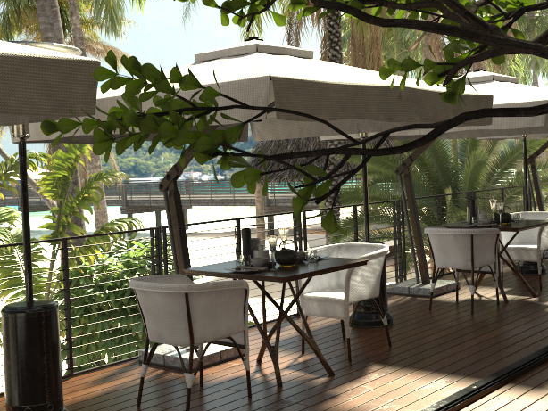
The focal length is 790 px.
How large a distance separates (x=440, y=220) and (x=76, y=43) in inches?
707

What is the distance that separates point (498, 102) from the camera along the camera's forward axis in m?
6.65

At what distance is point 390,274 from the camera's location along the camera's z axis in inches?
934

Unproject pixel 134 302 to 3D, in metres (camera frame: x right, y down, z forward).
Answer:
(-2.03, 1.41, 11.63)

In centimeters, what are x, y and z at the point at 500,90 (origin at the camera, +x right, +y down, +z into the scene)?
(205, -104, 710)

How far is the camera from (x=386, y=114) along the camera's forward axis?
4.55m

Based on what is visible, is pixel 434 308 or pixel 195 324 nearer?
pixel 195 324

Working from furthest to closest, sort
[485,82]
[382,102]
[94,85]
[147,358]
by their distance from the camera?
[485,82] > [147,358] > [382,102] > [94,85]

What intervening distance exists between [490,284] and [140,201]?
130 ft

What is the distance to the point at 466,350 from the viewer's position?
5.87 metres

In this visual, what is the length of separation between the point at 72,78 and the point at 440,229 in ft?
16.2

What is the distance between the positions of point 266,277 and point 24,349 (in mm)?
1479

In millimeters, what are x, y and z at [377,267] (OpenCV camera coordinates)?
(771, 466, 5916)

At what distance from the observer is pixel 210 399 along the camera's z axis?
4.96 metres

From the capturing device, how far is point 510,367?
5.23 meters

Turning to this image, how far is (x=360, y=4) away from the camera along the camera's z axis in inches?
40.2

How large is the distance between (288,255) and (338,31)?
34.4 ft

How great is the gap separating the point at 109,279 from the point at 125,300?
1.36 feet

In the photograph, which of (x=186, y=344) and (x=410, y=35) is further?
(x=410, y=35)

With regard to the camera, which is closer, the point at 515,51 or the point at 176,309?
the point at 515,51

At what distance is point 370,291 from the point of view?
590 cm

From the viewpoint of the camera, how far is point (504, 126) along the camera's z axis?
658 cm

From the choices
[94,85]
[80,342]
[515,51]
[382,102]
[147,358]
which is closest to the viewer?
[515,51]
